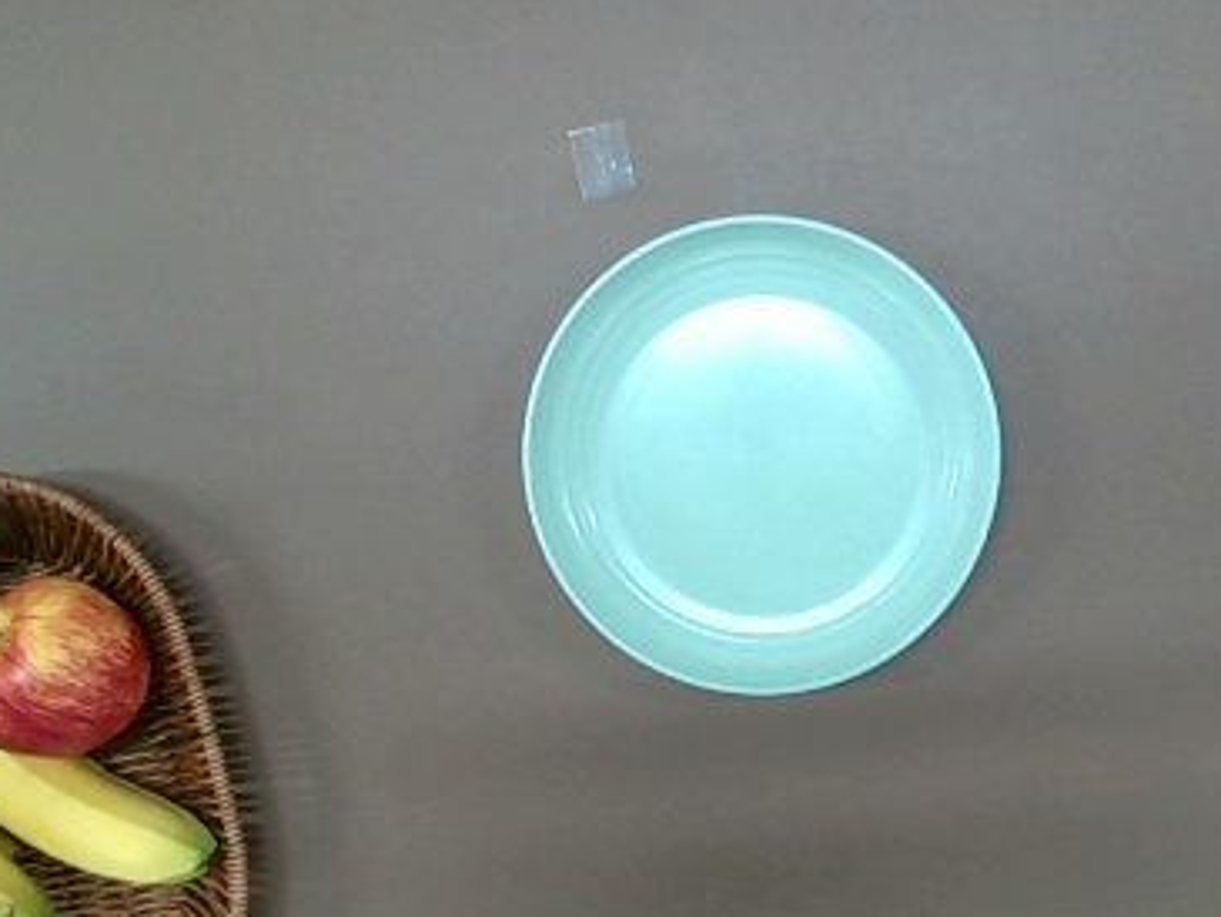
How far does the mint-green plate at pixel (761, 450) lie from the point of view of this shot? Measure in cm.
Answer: About 55.2 centimetres.
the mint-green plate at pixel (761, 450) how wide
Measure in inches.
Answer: About 7.8 inches.
